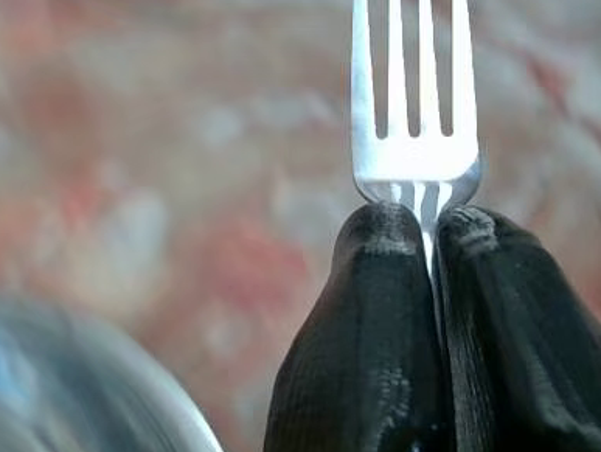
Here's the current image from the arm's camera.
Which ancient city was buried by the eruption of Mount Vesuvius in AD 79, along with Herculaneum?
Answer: Pompeii
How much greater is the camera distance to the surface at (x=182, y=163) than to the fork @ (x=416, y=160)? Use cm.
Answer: 13.8 cm
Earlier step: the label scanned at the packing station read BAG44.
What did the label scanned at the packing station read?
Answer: BAG44
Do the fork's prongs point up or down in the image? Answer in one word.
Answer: Up
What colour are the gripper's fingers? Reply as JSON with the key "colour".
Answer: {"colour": "black"}
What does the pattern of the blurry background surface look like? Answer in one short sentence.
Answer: It has a blotchy mix of reddish, brownish and pale patches.
